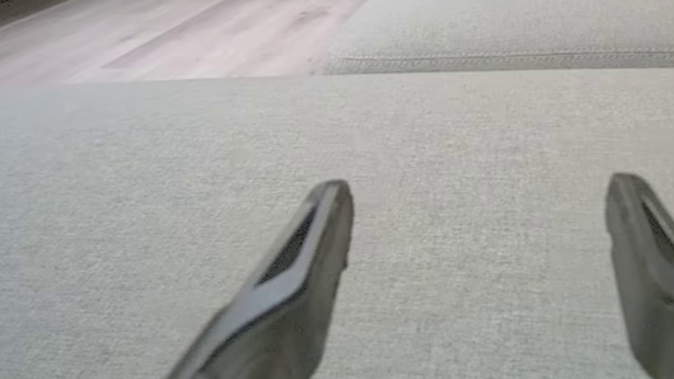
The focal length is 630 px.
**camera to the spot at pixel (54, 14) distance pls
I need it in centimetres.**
It's about 265.4cm away.

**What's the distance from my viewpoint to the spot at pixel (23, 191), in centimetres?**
Looks like 39.7cm.

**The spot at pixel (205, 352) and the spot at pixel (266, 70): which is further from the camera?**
The spot at pixel (266, 70) is the farther one.

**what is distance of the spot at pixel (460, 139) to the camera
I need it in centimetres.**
It's 35.5cm away.

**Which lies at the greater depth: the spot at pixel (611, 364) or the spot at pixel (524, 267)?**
The spot at pixel (524, 267).

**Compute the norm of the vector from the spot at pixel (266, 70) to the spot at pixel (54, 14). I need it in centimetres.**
133.6cm or so.

